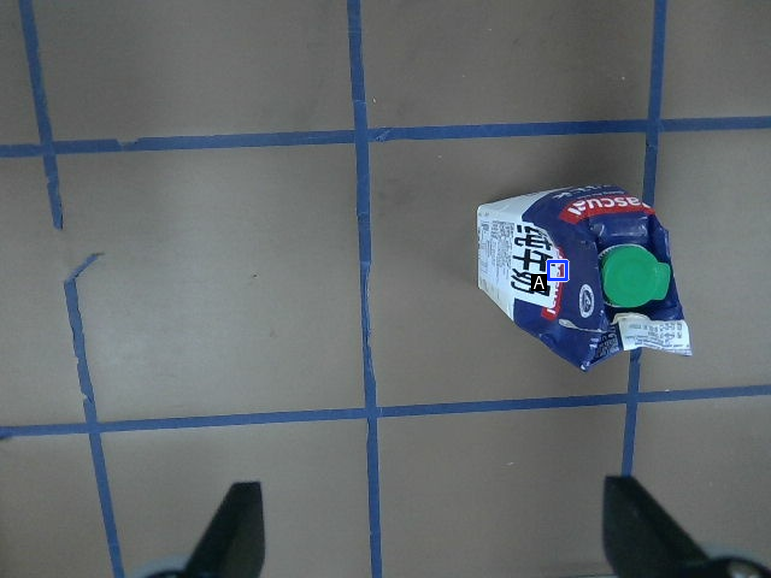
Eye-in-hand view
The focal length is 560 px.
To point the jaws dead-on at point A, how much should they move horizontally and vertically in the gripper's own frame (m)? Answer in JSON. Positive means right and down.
{"right_m": 0.09, "down_m": -0.05}
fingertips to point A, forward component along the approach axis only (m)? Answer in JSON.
{"estimate_m": 0.18}
